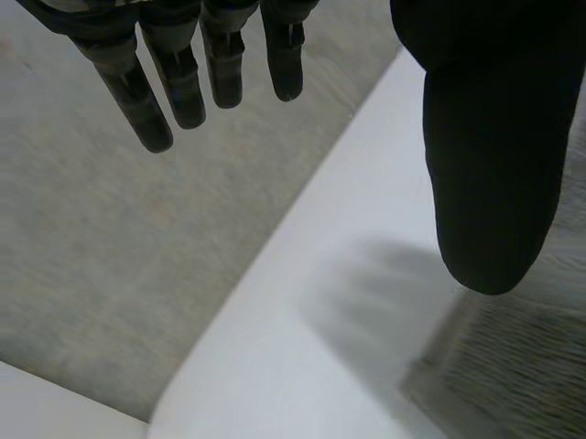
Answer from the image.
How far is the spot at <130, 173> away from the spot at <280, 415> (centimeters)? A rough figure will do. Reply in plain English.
Just about 36 centimetres.
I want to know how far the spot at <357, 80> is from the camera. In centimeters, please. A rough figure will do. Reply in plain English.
The depth is 56 centimetres.
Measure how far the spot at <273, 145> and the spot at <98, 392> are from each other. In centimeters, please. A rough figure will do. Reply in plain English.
About 42 centimetres.
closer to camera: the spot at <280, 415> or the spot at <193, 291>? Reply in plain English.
The spot at <280, 415> sits closer.
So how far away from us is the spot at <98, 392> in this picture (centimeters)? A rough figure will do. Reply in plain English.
Somewhere near 49 centimetres.
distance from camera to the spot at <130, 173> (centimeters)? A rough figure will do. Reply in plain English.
47 centimetres.
